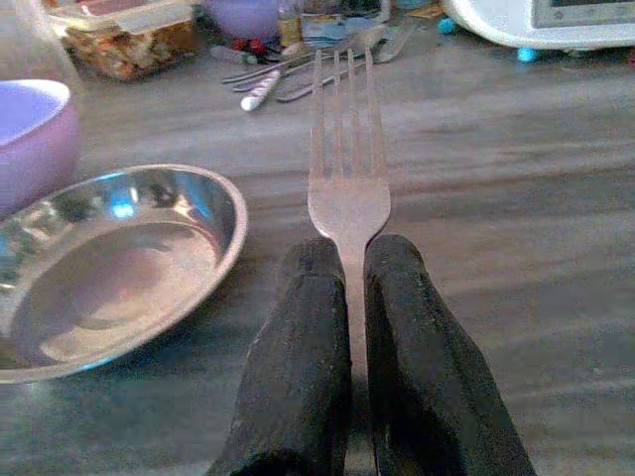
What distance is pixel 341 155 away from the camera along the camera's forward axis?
13.6cm

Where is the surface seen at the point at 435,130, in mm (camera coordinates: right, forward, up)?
(86, 282, 72)

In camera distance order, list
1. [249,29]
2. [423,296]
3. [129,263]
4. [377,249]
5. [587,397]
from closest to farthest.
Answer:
[423,296]
[377,249]
[587,397]
[129,263]
[249,29]

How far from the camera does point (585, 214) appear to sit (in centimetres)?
19.8

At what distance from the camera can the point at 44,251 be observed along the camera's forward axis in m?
0.215

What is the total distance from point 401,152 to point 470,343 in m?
0.213

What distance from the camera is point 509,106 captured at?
0.981 ft

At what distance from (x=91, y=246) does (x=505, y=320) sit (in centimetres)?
20.8

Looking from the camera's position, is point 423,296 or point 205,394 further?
point 205,394

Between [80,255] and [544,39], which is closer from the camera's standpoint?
[80,255]

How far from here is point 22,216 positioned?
0.212 m

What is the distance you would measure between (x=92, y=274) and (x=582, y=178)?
0.889ft

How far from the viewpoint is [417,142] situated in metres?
0.271

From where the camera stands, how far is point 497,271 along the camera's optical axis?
177mm

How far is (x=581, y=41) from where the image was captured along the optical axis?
0.336 m

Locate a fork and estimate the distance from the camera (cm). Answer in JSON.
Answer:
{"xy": [347, 160], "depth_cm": 13.4}

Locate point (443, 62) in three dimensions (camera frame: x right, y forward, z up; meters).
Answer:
(0.126, 0.388, 0.166)

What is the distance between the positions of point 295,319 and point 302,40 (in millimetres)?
461
